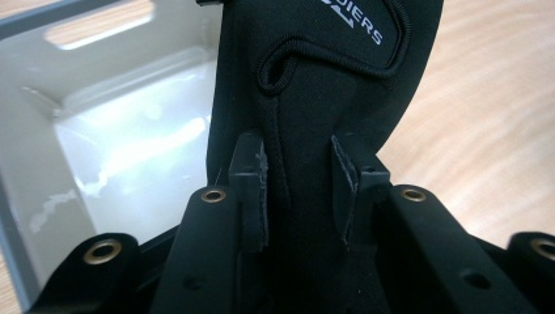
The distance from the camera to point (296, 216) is ten centimetres.
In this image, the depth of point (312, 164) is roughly ten centimetres.
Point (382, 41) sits ten centimetres from the camera.
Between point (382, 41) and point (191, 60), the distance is twenty-four centimetres.
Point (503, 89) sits thirty-three centimetres from the camera.
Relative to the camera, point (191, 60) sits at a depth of twenty-nine centimetres.
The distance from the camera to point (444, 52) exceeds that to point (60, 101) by seven centimetres.
